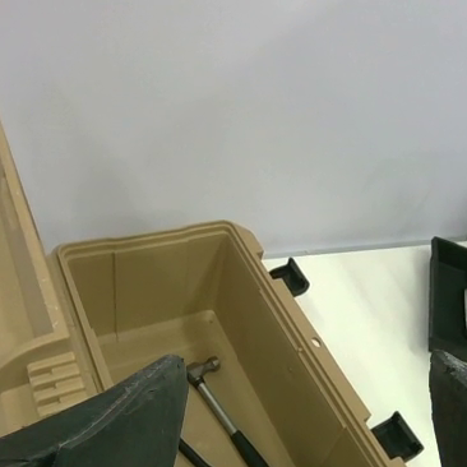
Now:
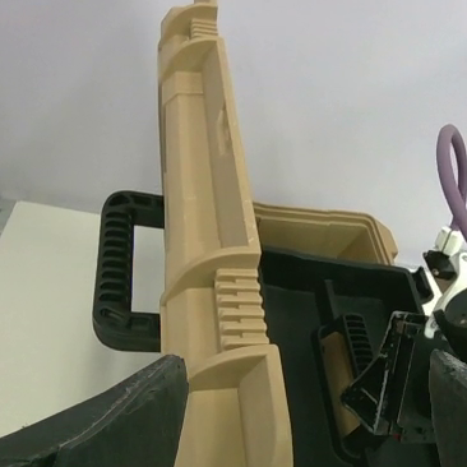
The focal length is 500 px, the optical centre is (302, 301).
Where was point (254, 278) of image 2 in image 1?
[72, 362]
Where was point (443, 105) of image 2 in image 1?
[270, 94]
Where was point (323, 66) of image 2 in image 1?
[137, 82]
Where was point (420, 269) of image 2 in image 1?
[290, 261]
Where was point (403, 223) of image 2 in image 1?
[268, 216]
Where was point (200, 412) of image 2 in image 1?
out of view
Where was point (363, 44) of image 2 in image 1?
[171, 51]
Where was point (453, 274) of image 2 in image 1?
[304, 276]
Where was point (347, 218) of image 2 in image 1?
[205, 229]
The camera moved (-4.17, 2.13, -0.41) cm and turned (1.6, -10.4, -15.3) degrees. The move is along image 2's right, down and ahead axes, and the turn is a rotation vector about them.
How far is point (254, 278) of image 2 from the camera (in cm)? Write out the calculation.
In image 1: (72, 362)
Lens distortion: small
Without the rotation = (72, 362) rotated by (-1.6, 10.4, 15.3) degrees = (164, 324)
Parallax in x = 164 - 254 = -90 px
Pixels from centre = 164 - 302 = -138 px
Depth = (focal length * move right - pixels from centre * move ahead) / parallax = (500 * (-4.17) - (-138) * (-0.41)) / (-90) = (-2085 - 56.58) / (-90) = -2141.58 / (-90) = 23.8 cm
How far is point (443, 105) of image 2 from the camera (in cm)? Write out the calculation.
In image 1: (270, 94)
Lens distortion: small
Without the rotation = (270, 94) rotated by (-1.6, 10.4, 15.3) degrees = (414, 118)
Parallax in x = 414 - 443 = -29 px
Pixels from centre = 414 - 302 = 112 px
Depth = (focal length * move right - pixels from centre * move ahead) / parallax = (500 * (-4.17) - 112 * (-0.41)) / (-29) = (-2085 - (-45.92)) / (-29) = -2039.08 / (-29) = 70.3 cm
